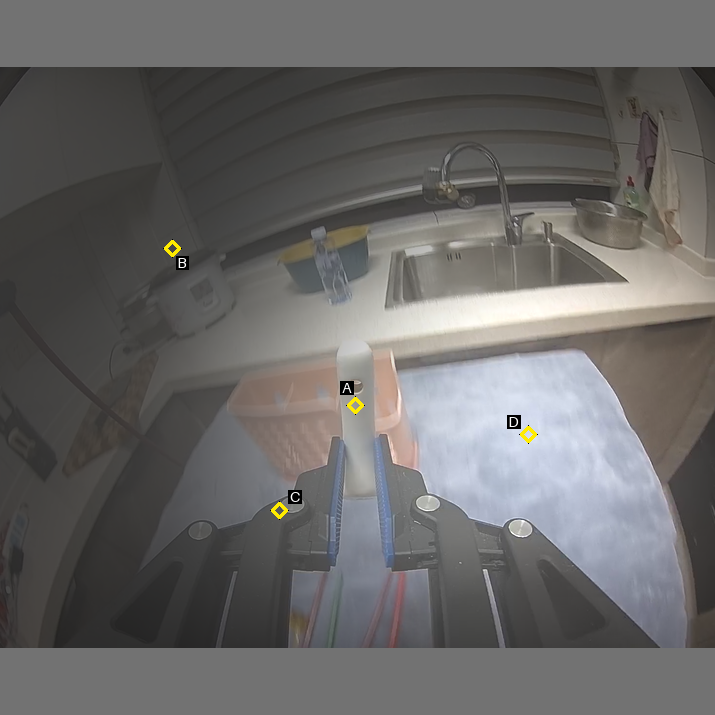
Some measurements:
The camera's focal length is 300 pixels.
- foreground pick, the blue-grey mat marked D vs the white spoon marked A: white spoon
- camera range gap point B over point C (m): 0.981
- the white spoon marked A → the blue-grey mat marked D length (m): 0.305
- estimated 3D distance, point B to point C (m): 1.350
